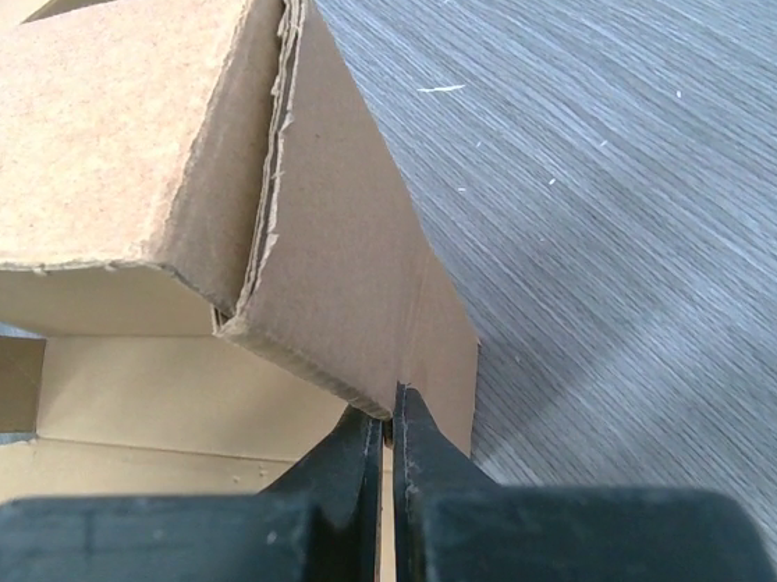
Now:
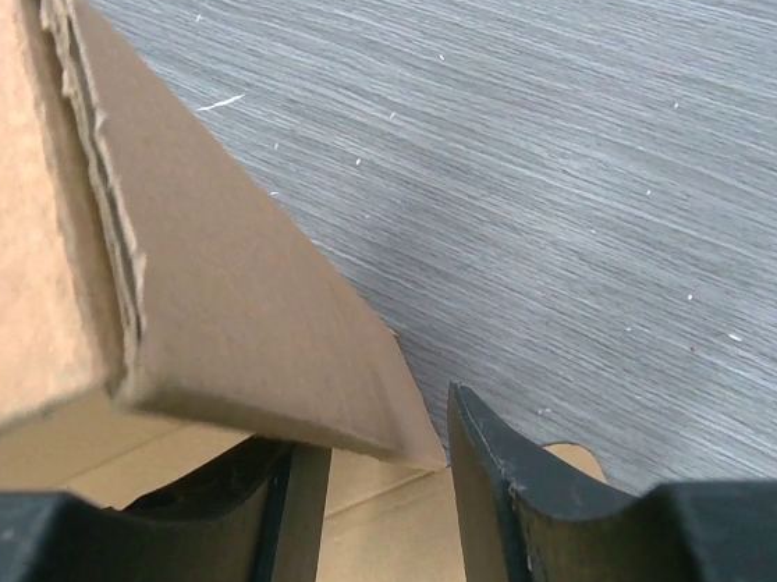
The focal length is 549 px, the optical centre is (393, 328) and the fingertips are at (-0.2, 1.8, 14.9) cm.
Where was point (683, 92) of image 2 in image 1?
out of view
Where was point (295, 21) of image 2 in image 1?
[539, 22]
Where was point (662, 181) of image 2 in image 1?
out of view
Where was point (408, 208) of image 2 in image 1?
[586, 243]
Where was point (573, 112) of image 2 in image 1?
out of view
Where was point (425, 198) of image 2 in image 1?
[607, 239]
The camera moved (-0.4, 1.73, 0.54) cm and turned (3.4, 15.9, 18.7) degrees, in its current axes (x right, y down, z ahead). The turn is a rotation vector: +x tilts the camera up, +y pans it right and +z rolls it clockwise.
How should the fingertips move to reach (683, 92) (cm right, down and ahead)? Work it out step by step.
Same point in image 1: out of view, so can't triangulate
Depth ~ 22.7 cm
Right of the camera ~ 12.1 cm
Down from the camera ~ -9.9 cm
Offset = (right, down, depth) - fingertips = (12.1, -9.9, 22.7) - (-0.2, 1.8, 14.9) = (12.3, -11.7, 7.8) cm
Is that point where the fingertips would close? no
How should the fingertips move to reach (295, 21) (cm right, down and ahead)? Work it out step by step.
Same point in image 1: (539, 22)
Lens distortion: small
With the camera's turn undone = (539, 22) rotated by (-3.4, -15.9, -18.7) degrees = (288, 61)
Disparity in y = 61 - 21 = 40 px
Pixels from centre = 61 - 328 = -267 px
Depth = (focal length * move down - pixels from centre * move ahead) / disparity = (549 * 1.73 - (-267) * 0.54) / 40 = (949.77 - (-144.18)) / 40 = 1093.95 / 40 = 27.3 cm
Right of the camera ~ -4.9 cm
Down from the camera ~ -15.5 cm
Offset = (right, down, depth) - fingertips = (-4.9, -15.5, 27.3) - (-0.2, 1.8, 14.9) = (-4.7, -17.3, 12.4) cm
Is that point where the fingertips would close? no
